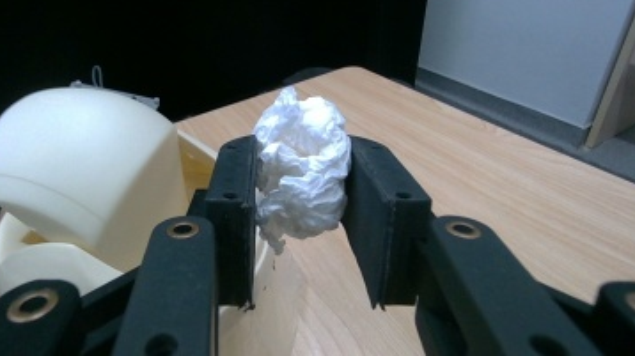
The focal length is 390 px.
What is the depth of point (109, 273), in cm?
14.3
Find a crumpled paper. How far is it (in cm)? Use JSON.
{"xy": [302, 163], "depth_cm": 9.5}
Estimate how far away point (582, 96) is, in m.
1.302
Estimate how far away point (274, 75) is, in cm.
136.1
